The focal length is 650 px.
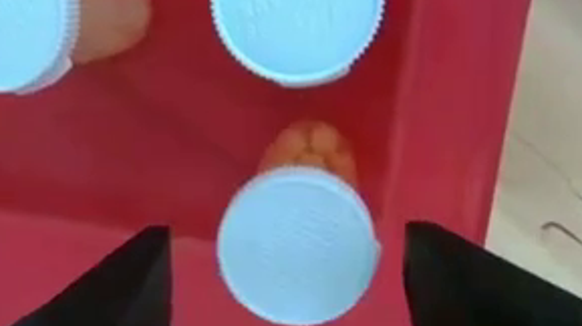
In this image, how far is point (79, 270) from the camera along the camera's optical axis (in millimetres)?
175

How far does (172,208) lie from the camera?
17.7 centimetres

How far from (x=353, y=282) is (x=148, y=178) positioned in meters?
0.086

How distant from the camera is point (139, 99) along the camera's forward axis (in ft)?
0.558

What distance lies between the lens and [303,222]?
0.104 meters

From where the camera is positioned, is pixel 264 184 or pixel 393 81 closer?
pixel 264 184

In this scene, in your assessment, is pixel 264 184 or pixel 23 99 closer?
pixel 264 184

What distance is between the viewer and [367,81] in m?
0.164

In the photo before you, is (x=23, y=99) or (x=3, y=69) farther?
(x=23, y=99)

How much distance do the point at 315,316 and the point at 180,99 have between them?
0.082m

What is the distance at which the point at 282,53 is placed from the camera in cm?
10.2

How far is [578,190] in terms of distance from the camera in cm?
16.7

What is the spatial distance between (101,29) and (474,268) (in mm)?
83

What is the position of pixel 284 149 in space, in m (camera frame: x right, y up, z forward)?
(-0.002, 0.003, 0.154)

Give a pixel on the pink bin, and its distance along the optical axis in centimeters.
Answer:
[202,133], 17.1 centimeters

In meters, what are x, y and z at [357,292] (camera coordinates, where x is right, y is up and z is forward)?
(0.010, -0.021, 0.106)

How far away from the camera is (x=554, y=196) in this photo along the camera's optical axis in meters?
0.168

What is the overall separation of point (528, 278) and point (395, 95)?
0.276ft
